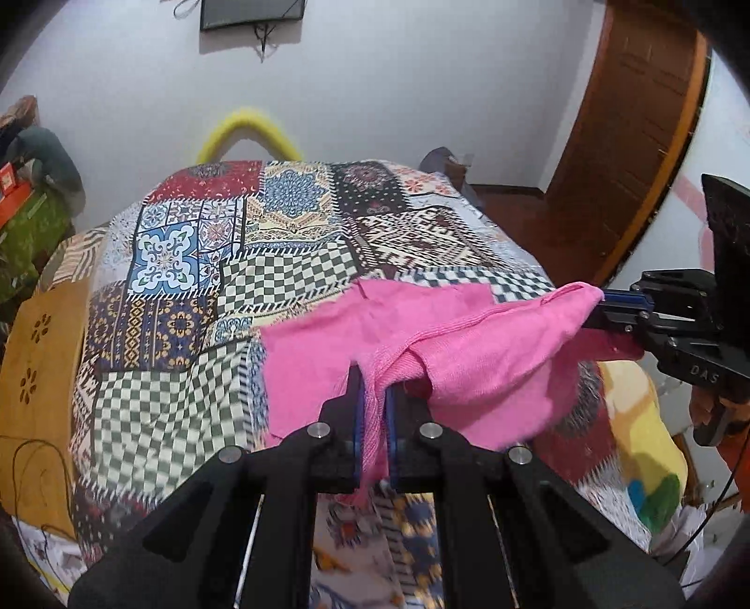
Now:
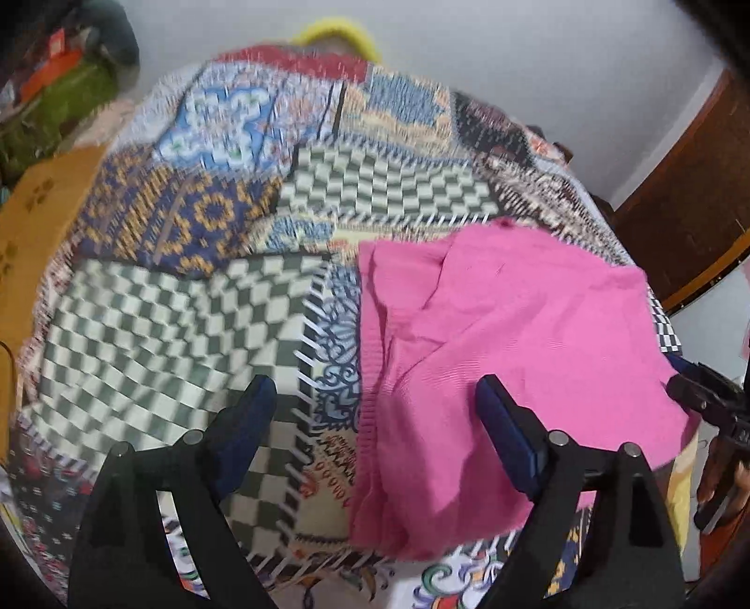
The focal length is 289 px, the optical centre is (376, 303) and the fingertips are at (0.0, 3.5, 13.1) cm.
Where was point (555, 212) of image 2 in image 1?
[413, 249]
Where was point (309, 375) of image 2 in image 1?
[247, 407]
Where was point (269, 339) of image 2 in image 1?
[225, 393]
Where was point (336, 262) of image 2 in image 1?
[253, 341]
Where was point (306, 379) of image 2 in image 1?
[246, 409]
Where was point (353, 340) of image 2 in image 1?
[263, 383]
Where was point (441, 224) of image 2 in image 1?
[318, 295]
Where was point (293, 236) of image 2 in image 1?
[229, 330]
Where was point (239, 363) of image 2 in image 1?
[214, 410]
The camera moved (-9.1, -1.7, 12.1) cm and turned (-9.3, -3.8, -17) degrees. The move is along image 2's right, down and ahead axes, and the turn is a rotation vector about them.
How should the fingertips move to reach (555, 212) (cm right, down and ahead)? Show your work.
Match in image 1: (413, 249)
Lens distortion: too large to triangulate
Estimated depth: about 24.7 cm
Right of the camera: about 18.6 cm
Down from the camera: about -9.4 cm
From the fingertips = (right, down, depth) - fingertips = (18.6, -9.4, 24.7) - (0.0, 3.5, 13.1) = (18.6, -12.9, 11.6) cm
Between the fingers? no
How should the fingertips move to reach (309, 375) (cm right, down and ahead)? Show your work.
Match in image 1: (247, 407)
Lens distortion: too large to triangulate
Estimated depth: about 14.3 cm
Right of the camera: about -3.4 cm
Down from the camera: about 3.7 cm
From the fingertips = (right, down, depth) - fingertips = (-3.4, 3.7, 14.3) - (0.0, 3.5, 13.1) = (-3.4, 0.2, 1.2) cm
Between the fingers? maybe
